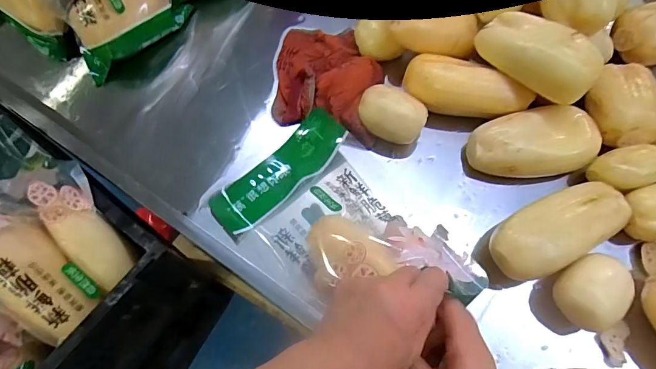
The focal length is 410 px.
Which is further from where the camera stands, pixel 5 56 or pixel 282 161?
pixel 5 56

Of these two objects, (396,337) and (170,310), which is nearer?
(396,337)

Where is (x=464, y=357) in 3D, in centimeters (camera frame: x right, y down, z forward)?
(12.0, 15.2, 36.0)

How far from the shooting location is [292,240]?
498mm

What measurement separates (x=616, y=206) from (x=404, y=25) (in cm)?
32.7

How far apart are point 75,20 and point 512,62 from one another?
562 mm

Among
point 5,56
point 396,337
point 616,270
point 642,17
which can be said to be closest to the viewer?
point 396,337

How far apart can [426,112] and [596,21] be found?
23.3 cm

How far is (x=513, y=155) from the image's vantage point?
492 mm

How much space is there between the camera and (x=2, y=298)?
433 mm

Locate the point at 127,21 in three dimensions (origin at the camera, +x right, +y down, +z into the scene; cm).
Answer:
(-27.4, -22.3, 56.0)

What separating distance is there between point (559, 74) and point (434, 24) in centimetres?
16.2

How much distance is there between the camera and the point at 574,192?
1.547 feet

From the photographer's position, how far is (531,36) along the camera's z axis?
1.568ft

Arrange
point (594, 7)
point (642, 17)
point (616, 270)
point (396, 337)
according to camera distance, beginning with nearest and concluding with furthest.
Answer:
point (396, 337), point (616, 270), point (594, 7), point (642, 17)

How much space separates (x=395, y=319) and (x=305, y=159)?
277 millimetres

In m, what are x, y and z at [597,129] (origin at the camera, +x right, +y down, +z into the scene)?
(0.337, -0.069, 0.513)

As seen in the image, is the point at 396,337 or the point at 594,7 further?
the point at 594,7

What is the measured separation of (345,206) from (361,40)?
0.254 metres

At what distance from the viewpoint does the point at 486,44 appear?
1.654 ft

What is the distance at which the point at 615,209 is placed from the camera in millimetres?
461

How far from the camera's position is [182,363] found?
124.6 cm

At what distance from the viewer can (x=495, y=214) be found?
53.0cm
